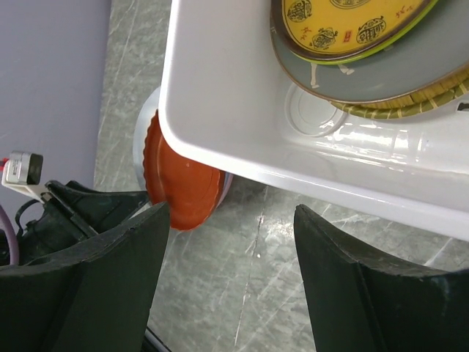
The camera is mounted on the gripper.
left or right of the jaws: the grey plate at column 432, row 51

right

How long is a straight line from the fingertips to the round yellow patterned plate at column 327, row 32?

192 mm

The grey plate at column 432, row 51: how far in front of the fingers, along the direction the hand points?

109 mm

